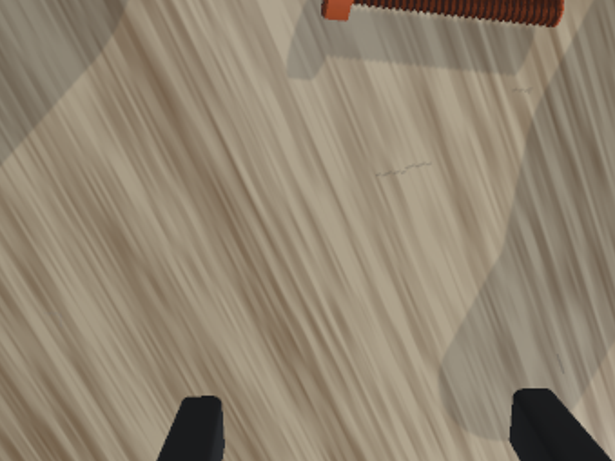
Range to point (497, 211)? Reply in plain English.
The distance between the lens and point (497, 211) is 5.7 inches.

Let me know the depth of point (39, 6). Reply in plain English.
Relative to the camera, point (39, 6) sits at a depth of 5.0 inches.

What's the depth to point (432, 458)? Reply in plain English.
As far as I can tell, point (432, 458) is 6.4 inches from the camera.

